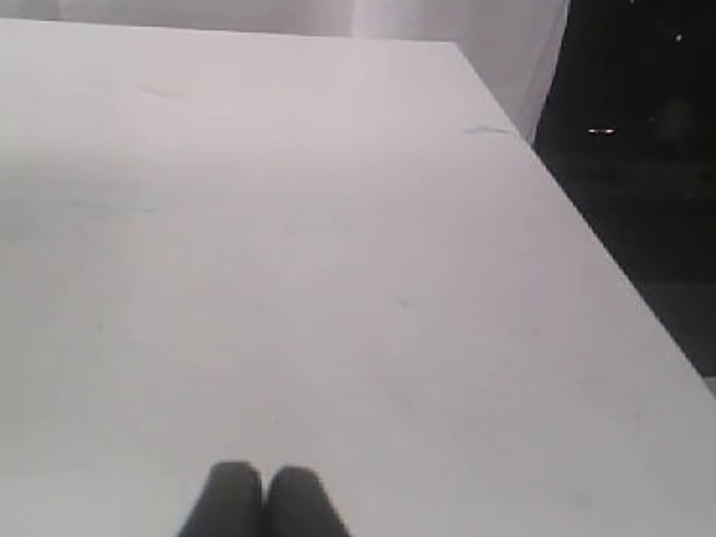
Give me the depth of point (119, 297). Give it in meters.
~0.421 meters
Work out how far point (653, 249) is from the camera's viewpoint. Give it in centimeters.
~197.6 centimeters
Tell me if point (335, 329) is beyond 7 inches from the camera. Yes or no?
yes
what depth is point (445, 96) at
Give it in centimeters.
~65.9 centimeters
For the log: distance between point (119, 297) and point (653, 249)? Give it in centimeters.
~170.6 centimeters
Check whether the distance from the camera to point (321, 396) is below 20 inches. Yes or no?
yes
